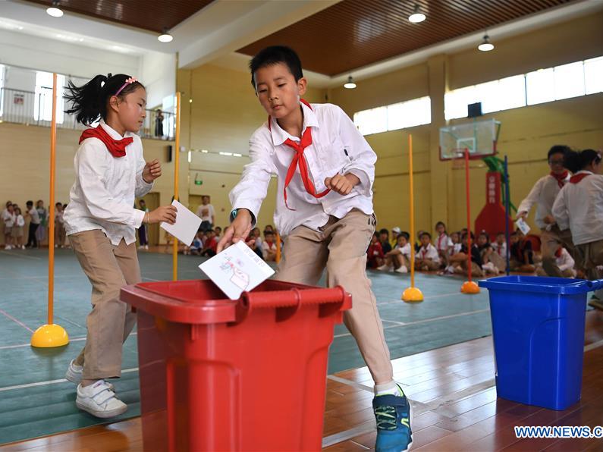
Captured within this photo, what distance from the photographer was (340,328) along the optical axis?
3424 mm

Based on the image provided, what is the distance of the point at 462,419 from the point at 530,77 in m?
12.0

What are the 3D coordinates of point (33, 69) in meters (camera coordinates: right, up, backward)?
(-7.96, 4.66, -14.21)

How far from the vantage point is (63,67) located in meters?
14.8

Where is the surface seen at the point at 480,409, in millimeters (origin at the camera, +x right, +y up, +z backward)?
(654, -672, -1777)

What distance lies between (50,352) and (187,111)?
1243cm

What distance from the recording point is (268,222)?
1569cm

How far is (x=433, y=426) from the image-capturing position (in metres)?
1.60

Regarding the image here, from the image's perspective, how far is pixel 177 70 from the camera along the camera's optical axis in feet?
45.3

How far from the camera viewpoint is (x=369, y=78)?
1518 cm

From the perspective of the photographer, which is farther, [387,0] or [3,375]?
[387,0]

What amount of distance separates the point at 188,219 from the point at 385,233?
7.61m

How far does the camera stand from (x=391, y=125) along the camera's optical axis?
48.6ft

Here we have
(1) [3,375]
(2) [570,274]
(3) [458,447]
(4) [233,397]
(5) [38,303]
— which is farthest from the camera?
(2) [570,274]

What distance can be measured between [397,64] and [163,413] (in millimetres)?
14315

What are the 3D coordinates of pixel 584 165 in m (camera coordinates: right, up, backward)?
(2.13, 0.45, -3.67)

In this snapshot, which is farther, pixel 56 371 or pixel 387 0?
pixel 387 0

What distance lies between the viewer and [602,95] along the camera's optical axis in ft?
34.5

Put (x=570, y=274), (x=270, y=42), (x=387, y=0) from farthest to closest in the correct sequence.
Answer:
1. (x=270, y=42)
2. (x=387, y=0)
3. (x=570, y=274)

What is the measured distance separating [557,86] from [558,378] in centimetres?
1153

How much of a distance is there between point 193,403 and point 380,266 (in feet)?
26.8

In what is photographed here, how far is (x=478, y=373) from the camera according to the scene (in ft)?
7.43

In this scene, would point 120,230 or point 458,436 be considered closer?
point 458,436
